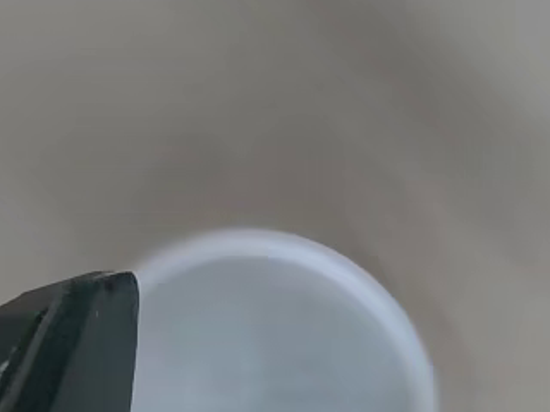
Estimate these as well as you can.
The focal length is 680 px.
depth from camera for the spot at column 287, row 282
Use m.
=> 0.133 m, roughly.
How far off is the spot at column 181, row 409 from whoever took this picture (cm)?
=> The spot at column 181, row 409 sits about 12.3 cm away.
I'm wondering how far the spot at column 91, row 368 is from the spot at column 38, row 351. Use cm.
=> I'd say 0.9 cm.
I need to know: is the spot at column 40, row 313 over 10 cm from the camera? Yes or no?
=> no
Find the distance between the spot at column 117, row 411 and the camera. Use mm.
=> The spot at column 117, row 411 sits about 85 mm away.
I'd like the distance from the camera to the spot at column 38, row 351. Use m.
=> I'd say 0.068 m.
